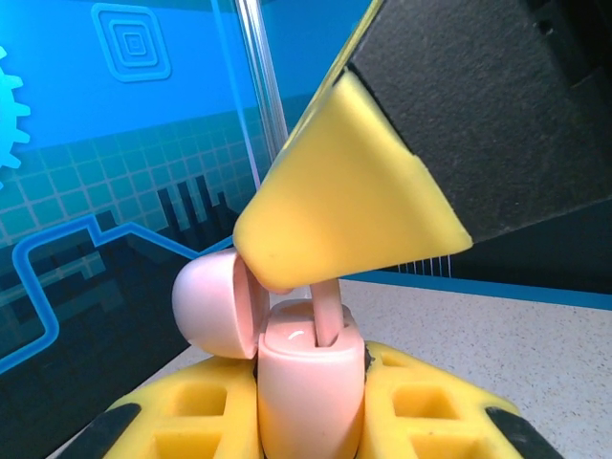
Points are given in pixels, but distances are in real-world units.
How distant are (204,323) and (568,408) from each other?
51.7cm

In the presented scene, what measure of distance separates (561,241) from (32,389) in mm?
841

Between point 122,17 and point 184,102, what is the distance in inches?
6.23

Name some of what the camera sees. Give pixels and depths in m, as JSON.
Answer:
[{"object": "earbud", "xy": [326, 311], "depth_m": 0.071}, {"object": "pale pink charging case", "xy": [308, 397], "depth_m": 0.060}]

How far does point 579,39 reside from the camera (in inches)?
2.19

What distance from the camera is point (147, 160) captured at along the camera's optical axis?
63.5cm

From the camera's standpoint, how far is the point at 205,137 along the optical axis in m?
0.728

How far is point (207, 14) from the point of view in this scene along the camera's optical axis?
0.724 meters

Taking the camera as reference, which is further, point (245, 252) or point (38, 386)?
point (38, 386)

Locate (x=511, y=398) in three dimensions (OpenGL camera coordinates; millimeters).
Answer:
(253, -208, -454)

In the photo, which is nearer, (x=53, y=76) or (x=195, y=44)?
(x=53, y=76)

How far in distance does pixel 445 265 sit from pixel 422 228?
2.489 feet

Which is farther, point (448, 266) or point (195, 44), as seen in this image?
point (448, 266)

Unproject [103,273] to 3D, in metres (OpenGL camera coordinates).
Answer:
(-0.316, -0.069, -0.578)

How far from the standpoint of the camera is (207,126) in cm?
73.4

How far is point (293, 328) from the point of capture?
0.071 m

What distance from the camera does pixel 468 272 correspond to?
2.432 feet

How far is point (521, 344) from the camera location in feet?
1.756
